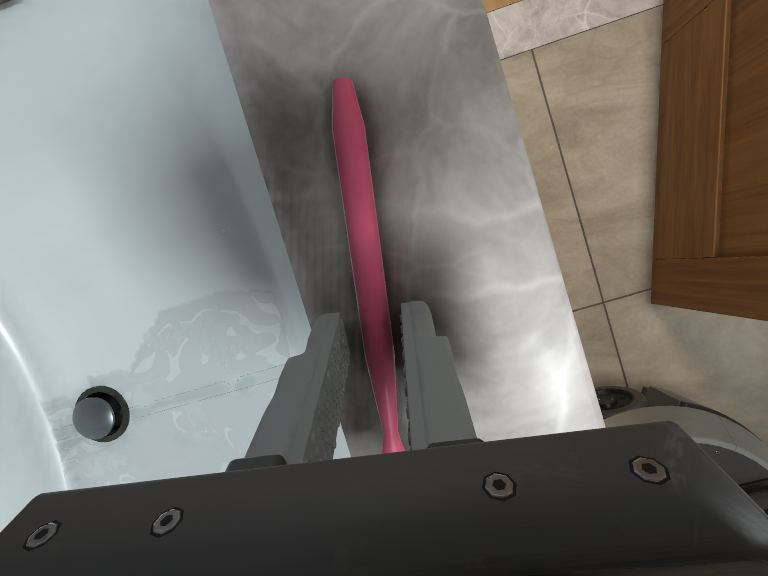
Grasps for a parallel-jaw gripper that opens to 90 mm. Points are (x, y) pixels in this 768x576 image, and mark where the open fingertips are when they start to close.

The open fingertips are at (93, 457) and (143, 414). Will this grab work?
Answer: No

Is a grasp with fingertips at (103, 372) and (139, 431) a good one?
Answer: No

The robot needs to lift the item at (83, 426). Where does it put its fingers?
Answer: [[81, 386], [118, 443]]

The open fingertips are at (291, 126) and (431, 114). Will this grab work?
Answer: No

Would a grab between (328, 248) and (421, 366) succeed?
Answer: No

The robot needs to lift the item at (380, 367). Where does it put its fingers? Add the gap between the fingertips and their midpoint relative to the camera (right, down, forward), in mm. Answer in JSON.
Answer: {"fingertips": [[326, 278], [412, 266]], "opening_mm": 35, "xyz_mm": [-6, -6, 152]}

